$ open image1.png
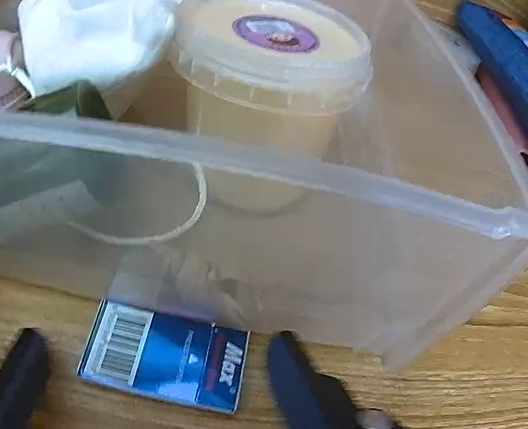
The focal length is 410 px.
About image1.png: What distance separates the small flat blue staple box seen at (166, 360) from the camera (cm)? 11.0
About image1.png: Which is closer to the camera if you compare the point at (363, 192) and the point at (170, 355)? point at (363, 192)
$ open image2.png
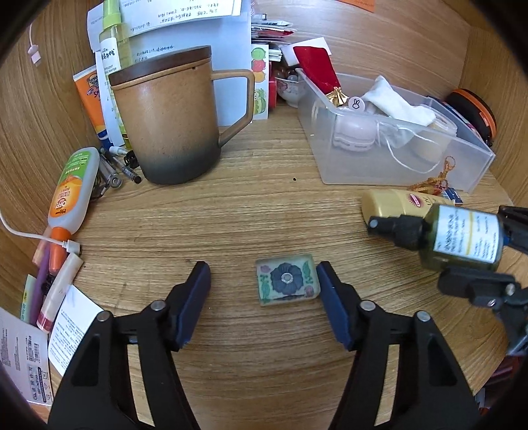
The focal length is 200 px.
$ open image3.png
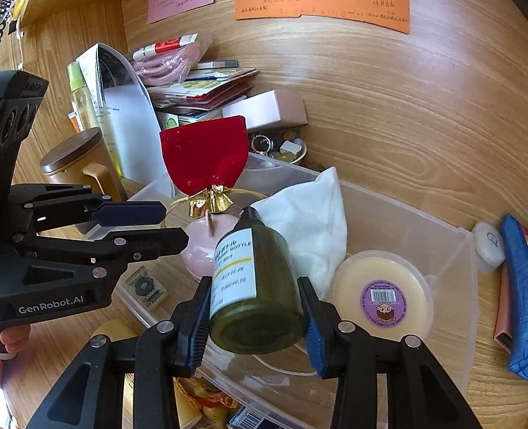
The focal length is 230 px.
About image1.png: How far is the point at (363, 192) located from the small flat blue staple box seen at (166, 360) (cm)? 7.5
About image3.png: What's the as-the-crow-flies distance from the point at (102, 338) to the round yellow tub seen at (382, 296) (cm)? 13.1
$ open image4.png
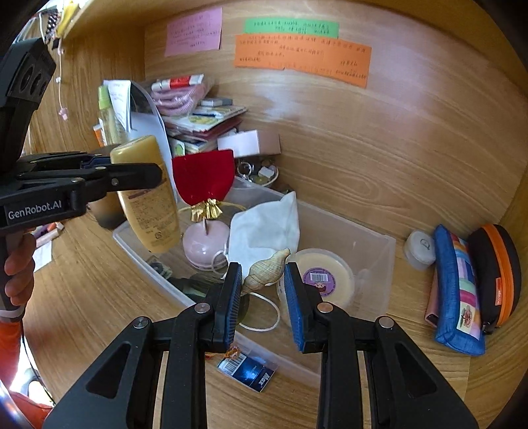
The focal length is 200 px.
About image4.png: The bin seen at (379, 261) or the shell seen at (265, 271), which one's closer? shell
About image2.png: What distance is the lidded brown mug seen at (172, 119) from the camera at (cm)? 12.5
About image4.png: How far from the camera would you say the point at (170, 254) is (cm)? 24.7
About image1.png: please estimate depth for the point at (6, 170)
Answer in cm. 7.4
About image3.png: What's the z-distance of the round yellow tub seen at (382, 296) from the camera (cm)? 10.7
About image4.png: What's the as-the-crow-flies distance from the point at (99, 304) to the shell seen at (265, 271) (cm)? 22.3
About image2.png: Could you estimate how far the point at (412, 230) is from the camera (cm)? 9.6
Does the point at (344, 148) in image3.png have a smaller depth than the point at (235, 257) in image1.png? No
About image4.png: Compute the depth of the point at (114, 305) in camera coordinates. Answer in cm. 18.1
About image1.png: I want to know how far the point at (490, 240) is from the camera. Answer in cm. 7.6
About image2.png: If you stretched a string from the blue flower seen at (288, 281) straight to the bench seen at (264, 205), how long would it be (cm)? 6.9
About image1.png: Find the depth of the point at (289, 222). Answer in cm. 8.1
